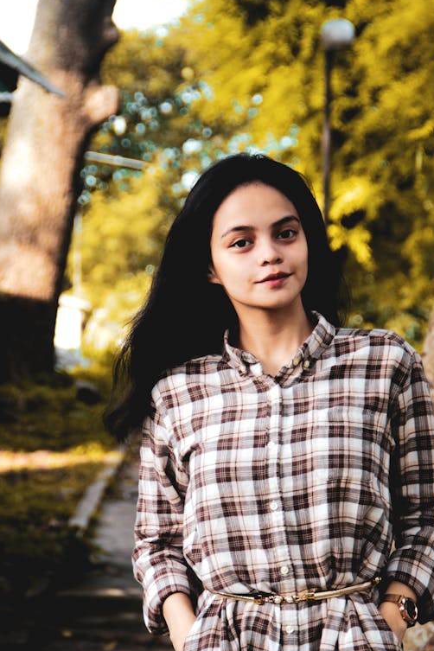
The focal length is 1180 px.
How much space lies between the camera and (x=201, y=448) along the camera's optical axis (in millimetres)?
2441

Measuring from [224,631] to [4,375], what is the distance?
44.7ft

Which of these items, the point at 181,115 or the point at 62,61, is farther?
the point at 181,115

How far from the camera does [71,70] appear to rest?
15072mm

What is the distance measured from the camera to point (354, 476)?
2299 mm

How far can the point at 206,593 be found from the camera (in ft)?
7.86

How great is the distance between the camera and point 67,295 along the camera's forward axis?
159 ft

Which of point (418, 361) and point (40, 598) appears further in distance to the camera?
point (40, 598)

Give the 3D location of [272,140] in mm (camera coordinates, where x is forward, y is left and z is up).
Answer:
(18308, -863, 2852)

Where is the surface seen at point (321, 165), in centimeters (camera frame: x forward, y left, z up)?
(1774, -156, 239)

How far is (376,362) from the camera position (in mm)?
2388

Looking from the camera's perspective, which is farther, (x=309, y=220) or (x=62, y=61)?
(x=62, y=61)

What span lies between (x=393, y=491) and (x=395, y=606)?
0.24 m

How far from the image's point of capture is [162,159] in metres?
52.7

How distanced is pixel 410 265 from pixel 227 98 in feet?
11.7

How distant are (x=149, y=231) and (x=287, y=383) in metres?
49.2

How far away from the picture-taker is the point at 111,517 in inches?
427

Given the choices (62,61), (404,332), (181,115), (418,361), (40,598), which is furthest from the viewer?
(181,115)

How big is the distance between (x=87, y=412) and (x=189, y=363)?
13.6m

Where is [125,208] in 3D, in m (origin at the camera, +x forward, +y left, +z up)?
(51.44, 3.95, 5.05)

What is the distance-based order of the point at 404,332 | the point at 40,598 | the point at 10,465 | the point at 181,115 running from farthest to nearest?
the point at 181,115 > the point at 404,332 > the point at 10,465 > the point at 40,598

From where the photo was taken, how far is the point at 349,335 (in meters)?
2.45

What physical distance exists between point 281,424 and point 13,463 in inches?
414
